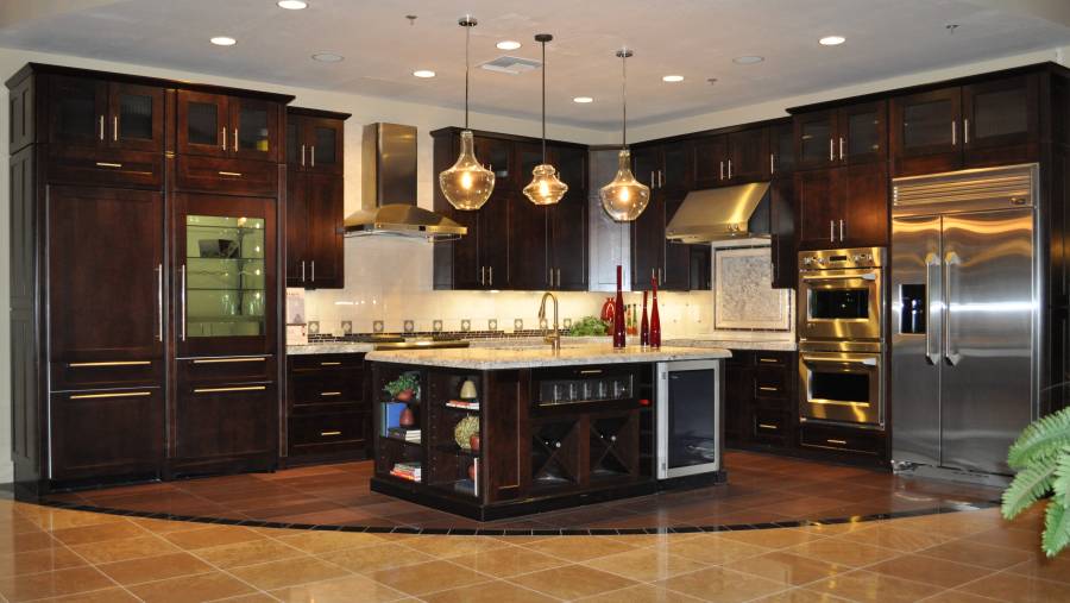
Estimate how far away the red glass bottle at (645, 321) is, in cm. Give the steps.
Edges: (645, 290), (644, 346)
Real size ≈ 38.8 cm
Apparent size = √((645 - 644)² + (346 - 290)²) = 56 px
Focal length ≈ 1010 px
Depth = focal length · real size / apparent size = 1010 · 38.8 / 56 = 699.8 cm
